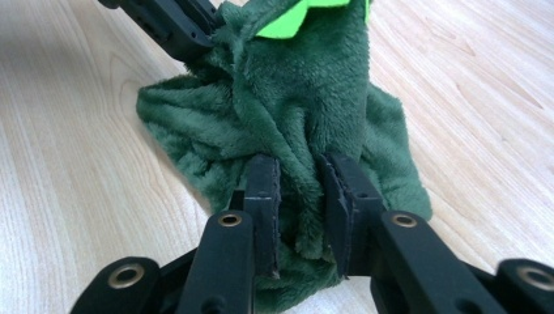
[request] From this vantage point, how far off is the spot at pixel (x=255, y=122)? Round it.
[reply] That's 0.11 m.
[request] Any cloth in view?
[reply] Yes
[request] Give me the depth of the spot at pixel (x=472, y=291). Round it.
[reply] 0.05 m or so.
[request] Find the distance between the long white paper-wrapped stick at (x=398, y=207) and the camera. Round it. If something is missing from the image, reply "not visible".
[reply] not visible
